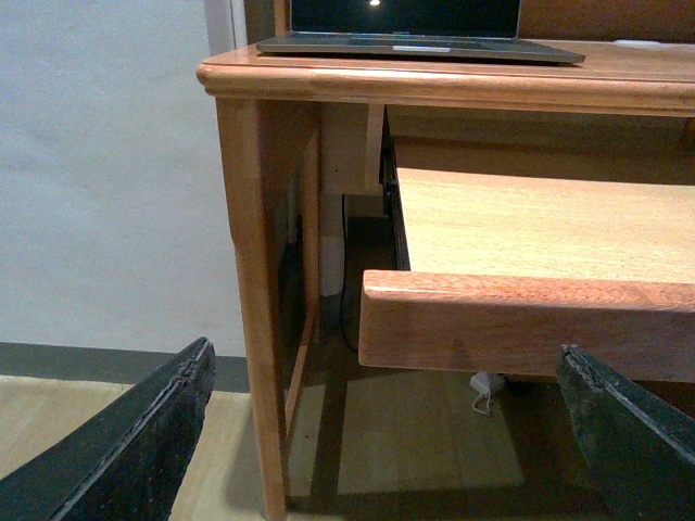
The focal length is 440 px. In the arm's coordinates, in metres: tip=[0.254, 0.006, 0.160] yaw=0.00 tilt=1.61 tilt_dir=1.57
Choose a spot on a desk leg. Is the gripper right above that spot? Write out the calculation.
Desk leg: pixel (255, 305)
Where the gripper would land: (371, 503)
Gap right in the picture ≈ -0.103 m
Gap up in the picture ≈ 0.322 m
Picture right, in the arm's axes = (cos(yaw), sin(yaw)) = (cos(0.00), sin(0.00)) = (1.000, 0.000)
Picture up, in the arm's axes = (-sin(yaw), cos(yaw)) = (0.000, 1.000)
Move = gap right × picture right + gap up × picture up = -0.103 × (1.000, 0.000) + 0.322 × (0.000, 1.000) = (-0.103, 0.322) m
New position = tip + move = (0.254, 0.006) + (-0.103, 0.322) = (0.151, 0.328) m
Distance to move = √((-0.103)² + 0.322²) = 0.338 m
Lined up (within 0.02 m)? 0.338 ≥ 0.02, so no
